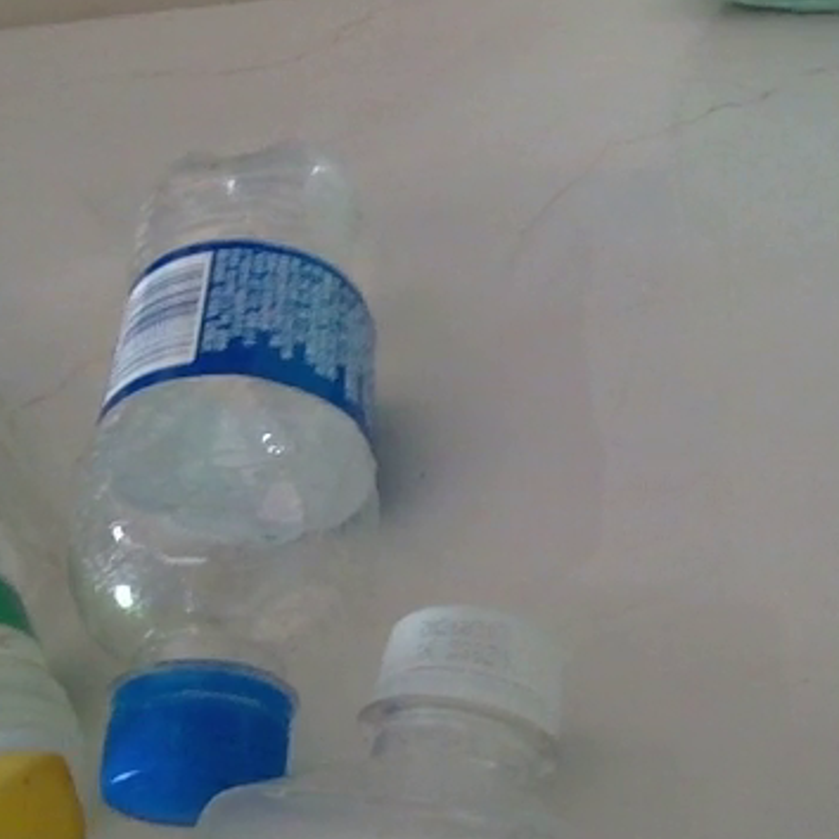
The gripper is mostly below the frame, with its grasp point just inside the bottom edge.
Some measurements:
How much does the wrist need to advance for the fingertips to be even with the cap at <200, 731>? 44 mm
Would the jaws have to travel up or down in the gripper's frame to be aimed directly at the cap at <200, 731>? down
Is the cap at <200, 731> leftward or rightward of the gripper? left
